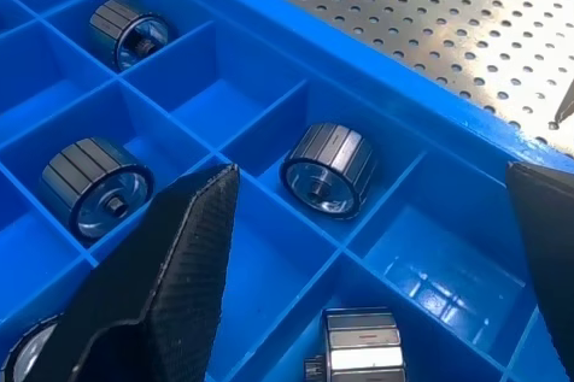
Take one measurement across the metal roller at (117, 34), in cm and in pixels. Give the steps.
Physical size ≈ 3.2 cm
Opposite edges: (94, 48), (153, 13)
Apparent size = √((153 - 94)² + (48 - 13)²) = 69 px
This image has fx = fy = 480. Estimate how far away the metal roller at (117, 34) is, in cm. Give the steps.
Distance = focal length × physical size / apparent size = 480 × 3.2 / 69 = 22.3 cm
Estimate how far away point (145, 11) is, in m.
0.218
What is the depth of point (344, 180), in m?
0.169
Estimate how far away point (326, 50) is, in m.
0.179
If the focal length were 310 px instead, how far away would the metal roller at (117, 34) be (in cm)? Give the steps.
Distance = focal length × physical size / apparent size = 310 × 3.2 / 69 = 14.4 cm
